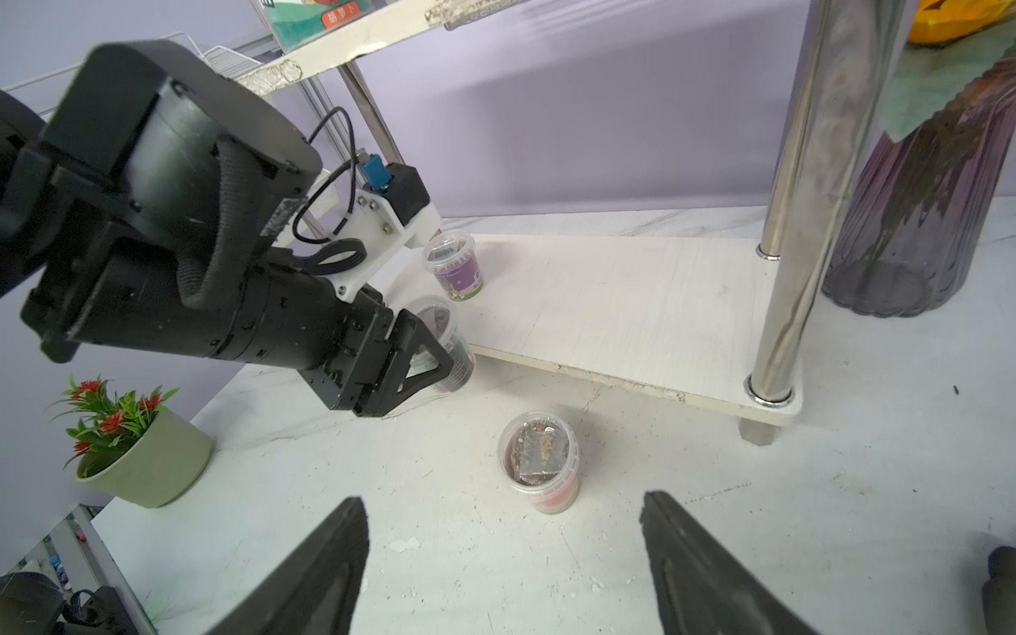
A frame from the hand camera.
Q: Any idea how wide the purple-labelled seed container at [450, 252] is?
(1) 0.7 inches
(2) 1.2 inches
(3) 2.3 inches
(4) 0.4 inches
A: (3) 2.3 inches
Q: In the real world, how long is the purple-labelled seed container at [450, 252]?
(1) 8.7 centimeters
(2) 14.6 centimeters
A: (1) 8.7 centimeters
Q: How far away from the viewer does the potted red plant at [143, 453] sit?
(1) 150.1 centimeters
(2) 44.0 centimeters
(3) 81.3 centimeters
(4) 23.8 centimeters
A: (2) 44.0 centimeters
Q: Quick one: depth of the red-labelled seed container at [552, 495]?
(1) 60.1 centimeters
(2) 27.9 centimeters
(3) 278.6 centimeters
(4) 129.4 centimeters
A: (2) 27.9 centimeters
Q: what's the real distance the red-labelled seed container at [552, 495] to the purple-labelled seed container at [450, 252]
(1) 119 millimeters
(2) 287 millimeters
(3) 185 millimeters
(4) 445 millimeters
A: (2) 287 millimeters
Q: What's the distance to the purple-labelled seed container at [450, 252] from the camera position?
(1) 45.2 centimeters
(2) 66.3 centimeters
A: (1) 45.2 centimeters
